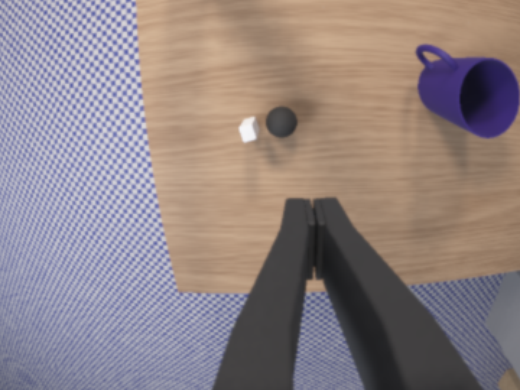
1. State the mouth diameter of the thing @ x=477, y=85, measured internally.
About 9.0 cm
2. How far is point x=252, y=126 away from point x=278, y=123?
About 3.7 cm
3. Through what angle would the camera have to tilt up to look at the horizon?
About 67 degrees
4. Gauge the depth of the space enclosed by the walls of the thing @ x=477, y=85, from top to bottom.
About 12.1 cm
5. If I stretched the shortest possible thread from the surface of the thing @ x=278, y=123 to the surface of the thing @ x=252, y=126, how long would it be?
About 1.3 cm
